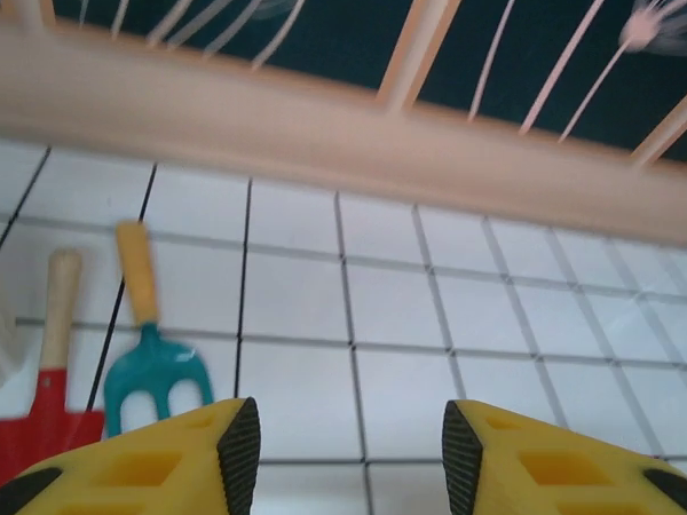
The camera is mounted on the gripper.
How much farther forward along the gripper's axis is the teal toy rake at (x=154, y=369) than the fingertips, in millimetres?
Looks like 193 mm.
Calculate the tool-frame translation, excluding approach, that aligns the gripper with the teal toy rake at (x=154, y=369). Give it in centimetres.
You'd move 14 cm to the left and 15 cm down.
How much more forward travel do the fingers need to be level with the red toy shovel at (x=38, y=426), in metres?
Around 0.14 m to go.
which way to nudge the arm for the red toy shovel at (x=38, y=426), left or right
Going by the photo, left.
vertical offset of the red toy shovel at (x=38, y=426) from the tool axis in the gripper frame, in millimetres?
Move 154 mm down.
